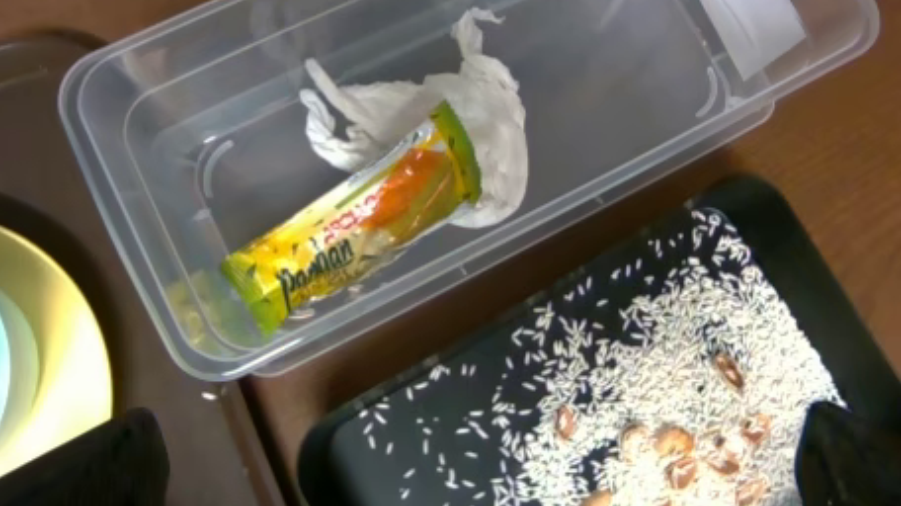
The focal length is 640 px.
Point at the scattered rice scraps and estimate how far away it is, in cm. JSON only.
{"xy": [672, 368], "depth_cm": 34.0}
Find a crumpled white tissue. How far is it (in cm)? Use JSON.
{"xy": [485, 111], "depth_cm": 31.1}
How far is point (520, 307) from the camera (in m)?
0.339
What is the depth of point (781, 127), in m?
0.375
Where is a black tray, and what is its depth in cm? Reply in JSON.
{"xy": [360, 449], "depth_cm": 31.9}
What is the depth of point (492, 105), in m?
0.317
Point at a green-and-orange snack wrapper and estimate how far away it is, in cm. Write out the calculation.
Location: (360, 222)
Edges: (246, 302), (470, 143)
Size in pixels = √((470 − 246)² + (302 − 143)²) = 275 px
Physical size ≈ 13.1 cm
Depth = focal length × physical size / size in pixels = 640 × 13.1 / 275 = 30.5 cm
